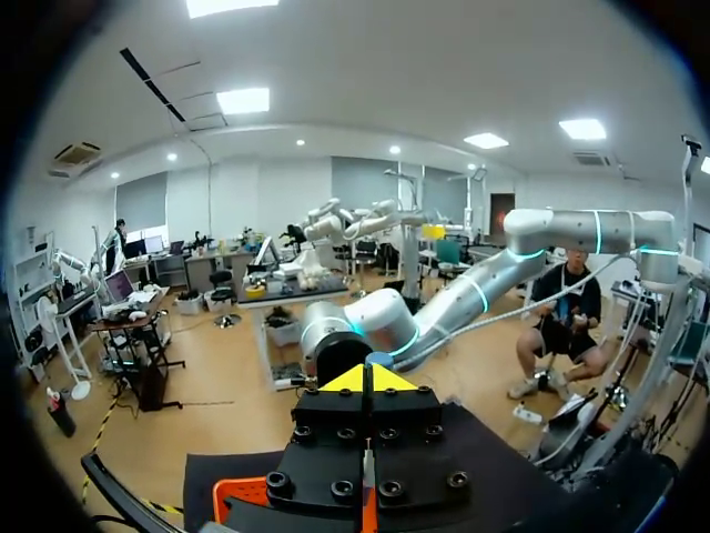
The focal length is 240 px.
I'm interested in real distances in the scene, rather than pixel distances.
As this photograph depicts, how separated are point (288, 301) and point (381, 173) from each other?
4.626 meters

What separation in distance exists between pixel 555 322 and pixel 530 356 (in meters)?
0.295

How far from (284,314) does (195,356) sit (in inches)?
41.27

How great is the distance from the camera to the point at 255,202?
4117mm

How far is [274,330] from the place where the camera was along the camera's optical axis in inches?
79.86

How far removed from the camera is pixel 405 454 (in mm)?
64

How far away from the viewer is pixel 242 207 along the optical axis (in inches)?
158.52

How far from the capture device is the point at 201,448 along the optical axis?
0.864 m

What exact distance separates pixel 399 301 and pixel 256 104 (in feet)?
9.232

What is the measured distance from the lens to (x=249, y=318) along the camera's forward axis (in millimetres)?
2730

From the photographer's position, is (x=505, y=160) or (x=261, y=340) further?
(x=505, y=160)

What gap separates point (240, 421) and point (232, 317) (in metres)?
1.794

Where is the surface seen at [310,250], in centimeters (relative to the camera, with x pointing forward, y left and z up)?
(189.9, 46.5, 22.5)

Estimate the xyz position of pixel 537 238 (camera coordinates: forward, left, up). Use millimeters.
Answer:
(413, -375, 87)

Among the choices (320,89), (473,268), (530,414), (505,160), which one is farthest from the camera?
(505,160)

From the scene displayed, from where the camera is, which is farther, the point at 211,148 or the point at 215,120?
the point at 211,148

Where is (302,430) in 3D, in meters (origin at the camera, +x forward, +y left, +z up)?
(0.074, 0.024, -0.058)

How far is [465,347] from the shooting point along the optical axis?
6.999 ft

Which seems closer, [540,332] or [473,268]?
[473,268]

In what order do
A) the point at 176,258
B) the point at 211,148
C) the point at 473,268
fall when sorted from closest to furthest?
the point at 473,268
the point at 211,148
the point at 176,258

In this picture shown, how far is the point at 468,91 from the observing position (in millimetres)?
1739

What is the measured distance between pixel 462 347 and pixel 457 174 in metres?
5.520

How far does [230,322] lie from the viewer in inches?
98.60
